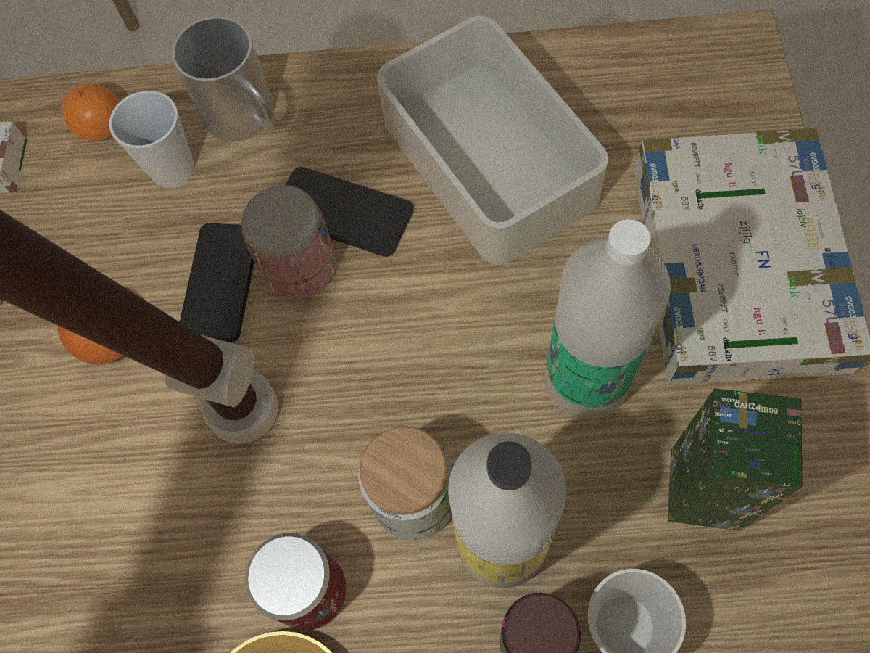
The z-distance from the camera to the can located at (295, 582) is 776 mm.
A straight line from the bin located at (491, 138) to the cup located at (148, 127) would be 400 mm long.
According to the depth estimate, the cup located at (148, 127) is 1045 mm from the camera.
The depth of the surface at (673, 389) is 940 mm.
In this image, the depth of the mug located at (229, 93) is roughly 1010 mm.
